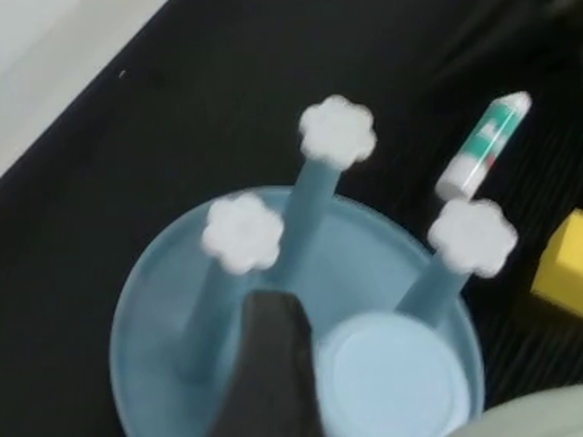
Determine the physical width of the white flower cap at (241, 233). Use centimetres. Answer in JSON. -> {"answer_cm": 3.0}
